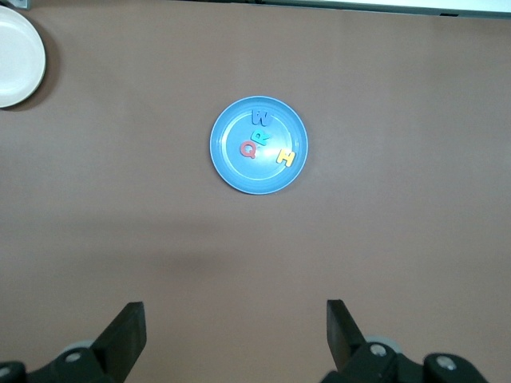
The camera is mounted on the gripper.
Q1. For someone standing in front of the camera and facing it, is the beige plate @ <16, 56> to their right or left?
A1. right

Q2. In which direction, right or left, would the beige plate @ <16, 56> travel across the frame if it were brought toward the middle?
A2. right

